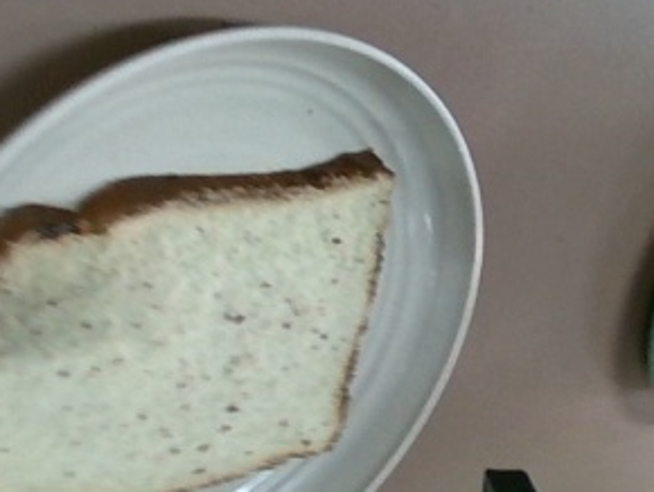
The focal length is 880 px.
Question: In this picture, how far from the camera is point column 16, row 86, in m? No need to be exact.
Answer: Approx. 0.21 m.

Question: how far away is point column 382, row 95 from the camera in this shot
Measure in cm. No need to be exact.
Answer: Approx. 27 cm.

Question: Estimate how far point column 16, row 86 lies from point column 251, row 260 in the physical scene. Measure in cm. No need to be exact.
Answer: Approx. 8 cm.

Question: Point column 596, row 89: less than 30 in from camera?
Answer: Yep.

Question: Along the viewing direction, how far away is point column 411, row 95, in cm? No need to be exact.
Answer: Approx. 27 cm.

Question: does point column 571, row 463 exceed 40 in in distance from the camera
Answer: Nope.

